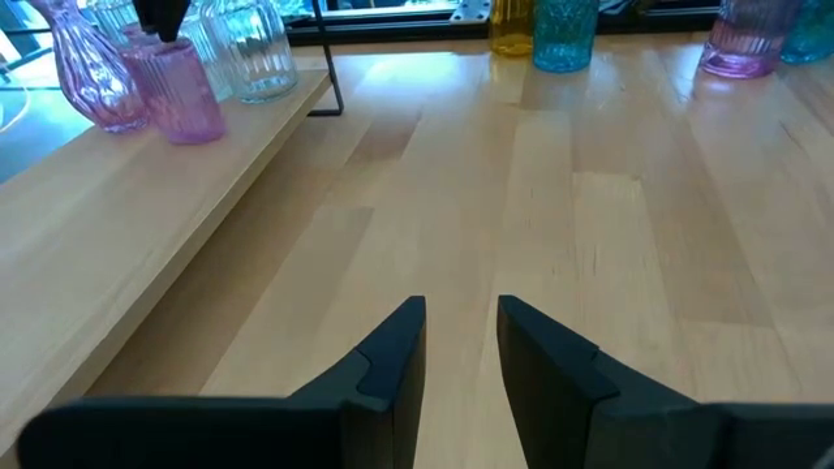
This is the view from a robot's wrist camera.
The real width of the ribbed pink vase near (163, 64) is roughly 5.1 cm.
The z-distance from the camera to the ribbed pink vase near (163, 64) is 29.9 cm.
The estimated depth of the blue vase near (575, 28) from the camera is 42.7 cm.
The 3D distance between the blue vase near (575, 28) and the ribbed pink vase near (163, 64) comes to 37.6 cm.
